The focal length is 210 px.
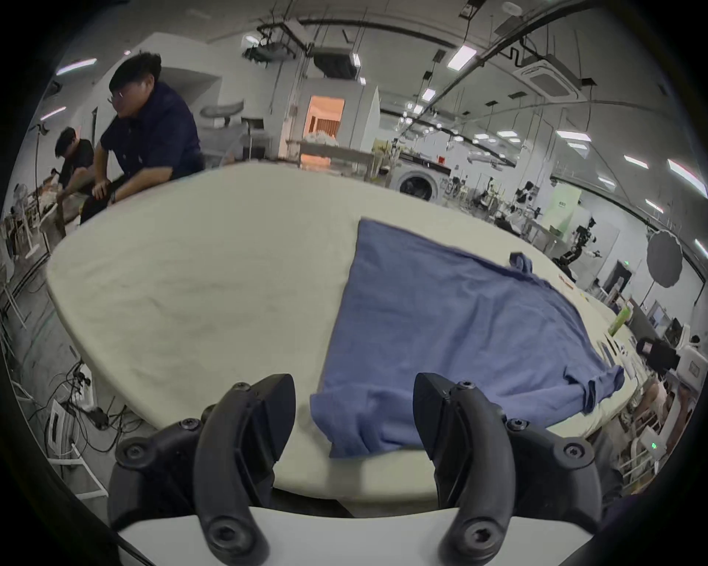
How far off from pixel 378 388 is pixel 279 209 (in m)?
0.419

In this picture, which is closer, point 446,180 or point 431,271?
point 431,271

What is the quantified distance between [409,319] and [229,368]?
7.91 inches

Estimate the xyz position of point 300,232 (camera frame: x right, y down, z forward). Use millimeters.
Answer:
(-98, -92, 362)

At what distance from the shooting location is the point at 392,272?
32.1 cm

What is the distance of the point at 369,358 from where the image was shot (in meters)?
0.191

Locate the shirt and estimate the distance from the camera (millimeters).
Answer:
(452,326), 253 millimeters

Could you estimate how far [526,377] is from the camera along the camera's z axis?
0.200m

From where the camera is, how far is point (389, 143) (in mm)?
6345

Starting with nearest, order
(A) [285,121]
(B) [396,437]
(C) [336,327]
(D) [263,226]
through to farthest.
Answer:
1. (B) [396,437]
2. (C) [336,327]
3. (D) [263,226]
4. (A) [285,121]

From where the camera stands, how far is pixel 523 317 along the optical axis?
31.5 cm

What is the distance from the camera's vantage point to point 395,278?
0.310 m

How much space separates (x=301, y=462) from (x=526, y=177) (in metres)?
8.047

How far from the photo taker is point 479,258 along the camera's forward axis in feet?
1.500

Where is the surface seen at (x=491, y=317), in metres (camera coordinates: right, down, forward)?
(0.221, 0.054, 0.290)

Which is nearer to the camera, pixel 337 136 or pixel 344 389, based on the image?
pixel 344 389

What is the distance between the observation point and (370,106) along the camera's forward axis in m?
4.932

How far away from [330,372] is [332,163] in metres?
7.128
